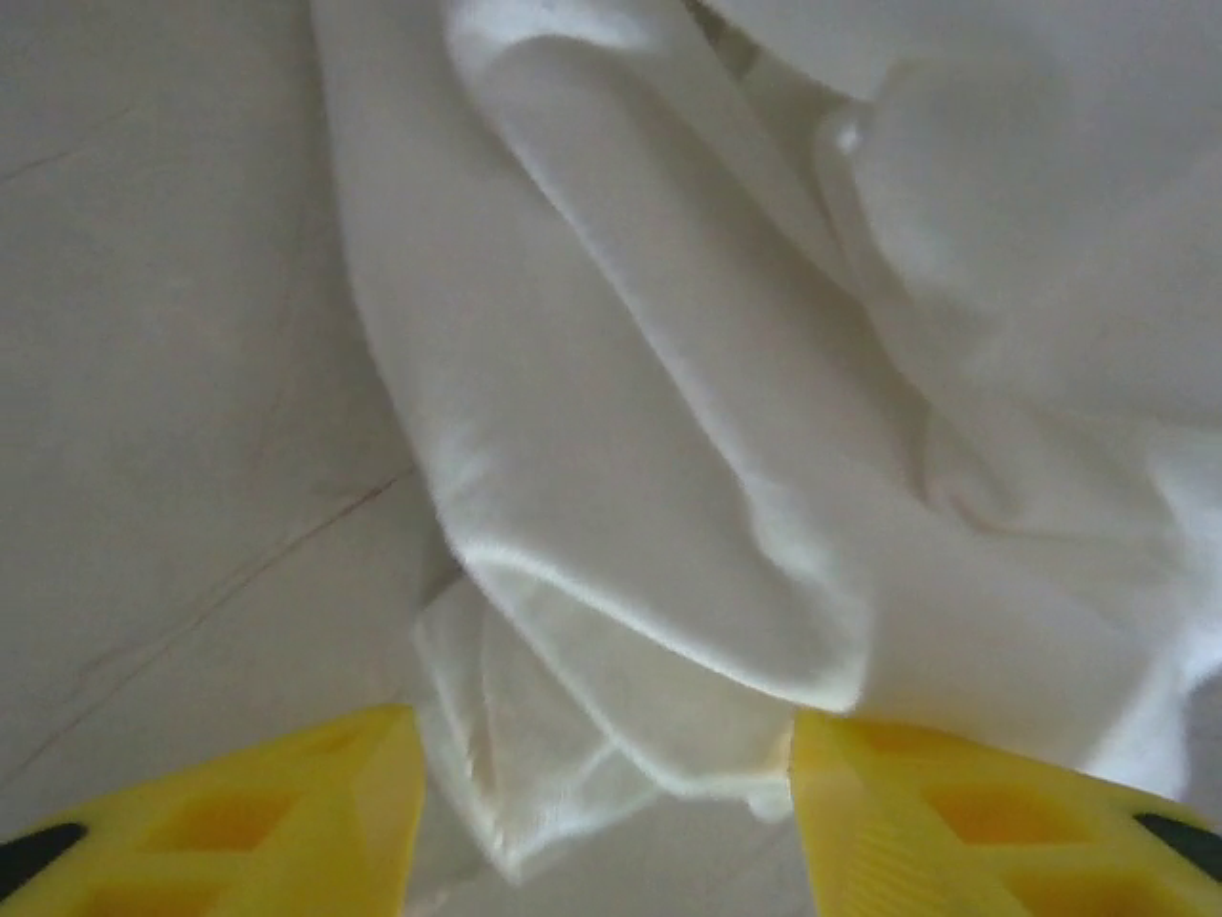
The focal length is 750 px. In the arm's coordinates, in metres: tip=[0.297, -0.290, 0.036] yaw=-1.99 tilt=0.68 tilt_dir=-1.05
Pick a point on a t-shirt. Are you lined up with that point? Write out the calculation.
T-shirt: pixel (632, 575)
Where the gripper would land, going straight down: (588, 733)
Offset right in the picture ≈ -0.001 m
Offset up in the picture ≈ 0.022 m
Picture right, in the arm's axes = (cos(yaw), sin(yaw)) = (cos(-1.99), sin(-1.99)) = (-0.407, -0.913)
Picture up, in the arm's axes = (-sin(yaw), cos(yaw)) = (0.913, -0.407)
Move = offset right × picture right + offset up × picture up = -0.001 × (-0.407, -0.913) + 0.022 × (0.913, -0.407) = (0.020, -0.008) m
Goal = tip + move = (0.297, -0.290) + (0.020, -0.008) = (0.317, -0.298) m
Length of the move = √(0.020² + (-0.008)²) = 0.022 m
Lined up (within 0.02 m)? 0.022 ≥ 0.02, so no
